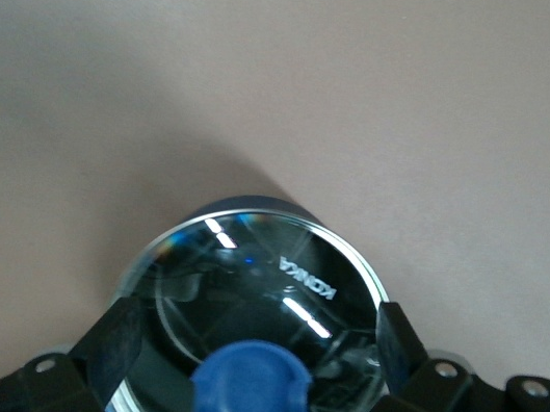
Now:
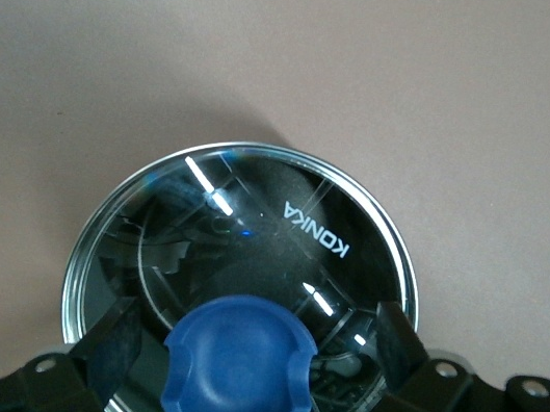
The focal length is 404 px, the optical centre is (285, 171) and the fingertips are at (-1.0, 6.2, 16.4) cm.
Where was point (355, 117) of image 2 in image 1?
[339, 164]
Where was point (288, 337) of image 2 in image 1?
[287, 370]
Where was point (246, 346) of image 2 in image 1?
[254, 379]
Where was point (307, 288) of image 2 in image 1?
[301, 320]
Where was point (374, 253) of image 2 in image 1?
[357, 295]
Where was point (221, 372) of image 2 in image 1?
[236, 399]
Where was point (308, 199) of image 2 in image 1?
[300, 252]
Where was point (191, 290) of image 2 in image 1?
[205, 323]
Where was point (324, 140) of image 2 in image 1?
[314, 186]
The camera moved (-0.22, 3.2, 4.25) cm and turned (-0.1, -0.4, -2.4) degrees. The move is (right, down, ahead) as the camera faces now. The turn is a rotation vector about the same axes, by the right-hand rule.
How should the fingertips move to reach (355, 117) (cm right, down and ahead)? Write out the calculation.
Same point in image 1: (339, 164)
Lens distortion: small
With the camera's turn undone = (339, 164) rotated by (0.1, 0.4, 2.4) degrees = (342, 166)
Disparity in y = 166 − 117 = 49 px
Pixels from centre = 166 − 171 = -5 px
Depth = (focal length × move down − pixels from centre × move ahead) / disparity = (404 × 3.2 − (-5) × 4.25) / 49 = (1292.8 − (-21.25)) / 49 = 1314.05 / 49 = 26.8 cm
Right of the camera = (x − centre x) × depth / focal length = (355 − 285) × 26.8 / 404 = 4.6 cm
Down from the camera = (y − centre y) × depth / focal length = (117 − 171) × 26.8 / 404 = -3.6 cm
Offset = (right, down, depth) − fingertips = (4.6, -3.6, 26.8) − (-1.0, 6.2, 16.4) = (5.6, -9.8, 10.4) cm
Between the fingers? no
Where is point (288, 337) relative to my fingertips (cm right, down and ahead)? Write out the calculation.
Same point in image 1: (287, 370)
Lens distortion: small
With the camera's turn undone = (287, 370) rotated by (0.1, 0.4, 2.4) degrees = (282, 369)
Disparity in y = 369 − 337 = 32 px
Pixels from centre = 369 − 171 = 198 px
Depth = (focal length × move down − pixels from centre × move ahead) / disparity = (404 × 3.2 − 198 × 4.25) / 32 = (1292.8 − 841.5) / 32 = 451.3 / 32 = 14.1 cm
Right of the camera = (x − centre x) × depth / focal length = (288 − 285) × 14.1 / 404 = 0.1 cm
Down from the camera = (y − centre y) × depth / focal length = (337 − 171) × 14.1 / 404 = 5.8 cm
Offset = (right, down, depth) − fingertips = (0.1, 5.8, 14.1) − (-1.0, 6.2, 16.4) = (1.1, -0.4, -2.3) cm
Between the fingers? yes
